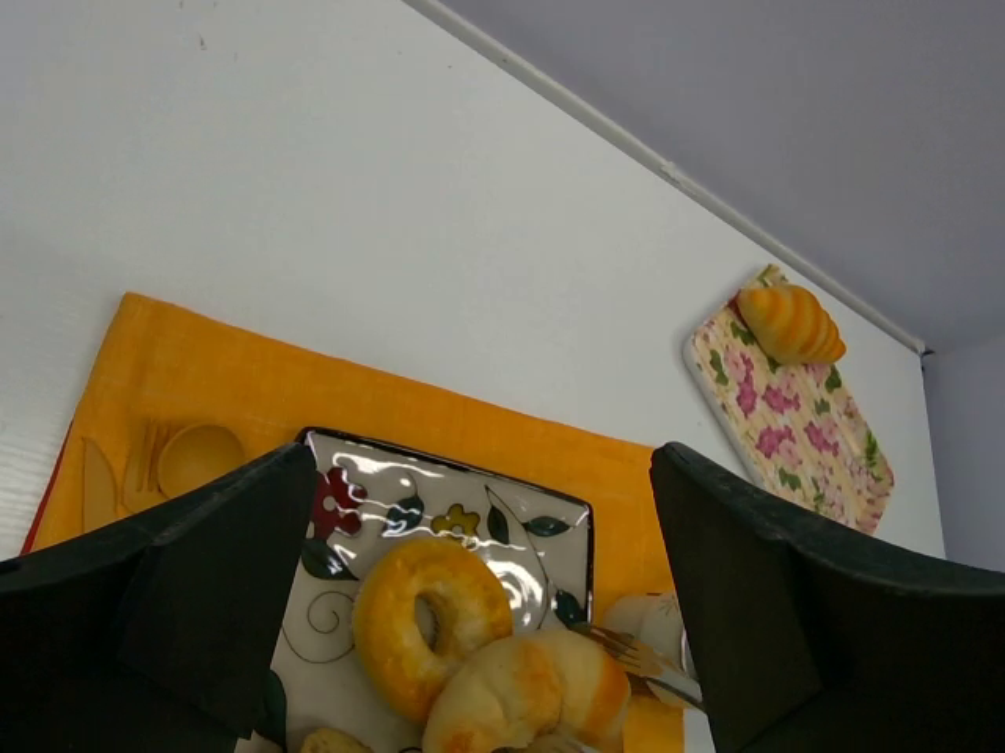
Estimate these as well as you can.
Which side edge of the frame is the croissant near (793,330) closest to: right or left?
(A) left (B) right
B
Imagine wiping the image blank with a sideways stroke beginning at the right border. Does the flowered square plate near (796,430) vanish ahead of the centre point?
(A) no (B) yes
B
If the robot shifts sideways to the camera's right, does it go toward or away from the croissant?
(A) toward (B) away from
A
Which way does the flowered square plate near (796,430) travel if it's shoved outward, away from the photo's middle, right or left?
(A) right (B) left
A
